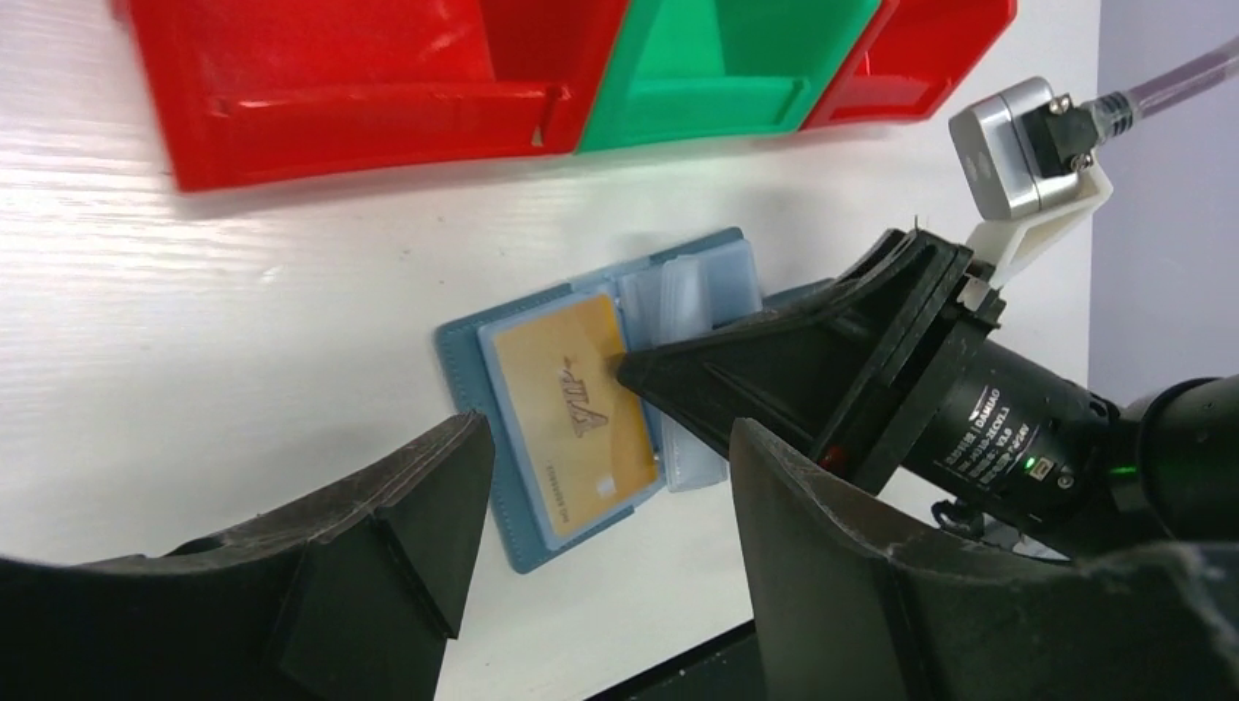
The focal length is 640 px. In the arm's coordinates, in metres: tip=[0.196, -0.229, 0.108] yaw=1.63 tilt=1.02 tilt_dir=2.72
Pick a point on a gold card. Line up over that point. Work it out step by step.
Gold card: pixel (579, 412)
Spot straight below the gripper: (453, 395)
Error right in the picture ≈ 0.051 m
Error up in the picture ≈ -0.010 m
Picture right, in the arm's axes = (cos(yaw), sin(yaw)) = (cos(1.63), sin(1.63)) = (-0.059, 0.998)
Picture up, in the arm's axes = (-sin(yaw), cos(yaw)) = (-0.998, -0.059)
Move = error right · picture right + error up · picture up = 0.051 · (-0.059, 0.998) + (-0.010) · (-0.998, -0.059) = (0.007, 0.051) m
Goal = tip + move = (0.196, -0.229) + (0.007, 0.051) = (0.203, -0.178) m
Length of the move = √(0.007² + 0.051²) = 0.051 m
Already lined up (within 0.02 m)? 0.051 ≥ 0.02, so no
